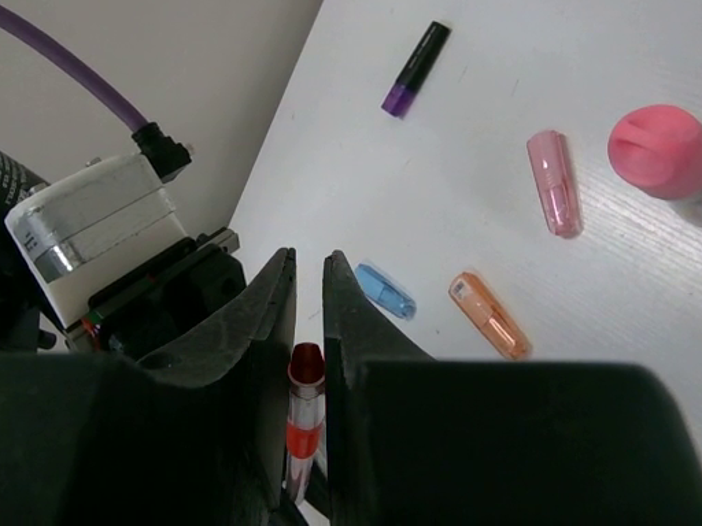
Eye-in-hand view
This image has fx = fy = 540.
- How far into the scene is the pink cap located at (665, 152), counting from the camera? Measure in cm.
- around 24.5 cm
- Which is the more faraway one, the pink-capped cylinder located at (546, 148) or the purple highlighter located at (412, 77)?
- the purple highlighter
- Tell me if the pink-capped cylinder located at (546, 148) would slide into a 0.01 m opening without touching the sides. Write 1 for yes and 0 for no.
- 0
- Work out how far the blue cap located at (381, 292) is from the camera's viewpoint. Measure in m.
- around 0.531 m
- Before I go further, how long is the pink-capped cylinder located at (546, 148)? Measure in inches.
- around 3.4 in
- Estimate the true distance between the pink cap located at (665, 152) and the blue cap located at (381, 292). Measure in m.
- around 0.325 m
